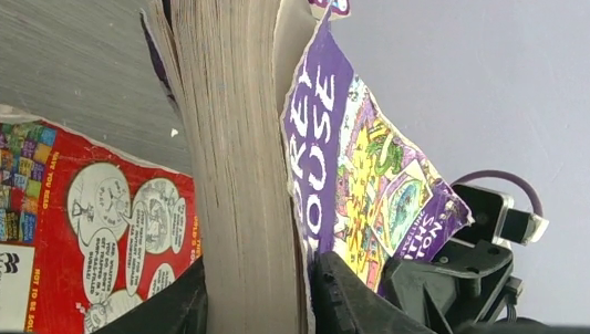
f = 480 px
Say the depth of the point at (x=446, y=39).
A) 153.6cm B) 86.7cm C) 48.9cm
B
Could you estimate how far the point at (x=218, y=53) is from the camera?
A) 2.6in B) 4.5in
B
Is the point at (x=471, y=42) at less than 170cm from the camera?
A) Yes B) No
A
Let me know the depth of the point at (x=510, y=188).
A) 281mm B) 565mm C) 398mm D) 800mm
D
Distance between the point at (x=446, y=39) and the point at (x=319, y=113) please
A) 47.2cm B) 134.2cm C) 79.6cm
C
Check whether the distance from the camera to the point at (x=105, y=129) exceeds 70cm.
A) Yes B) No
B
